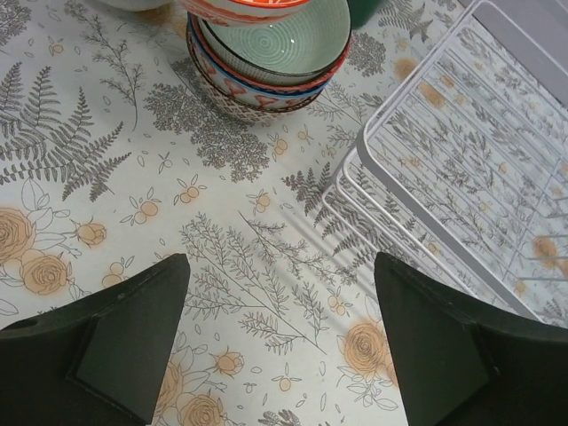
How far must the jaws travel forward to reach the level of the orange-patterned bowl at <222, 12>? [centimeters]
12.8 cm
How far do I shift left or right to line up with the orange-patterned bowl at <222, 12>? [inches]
left: 1.3 in
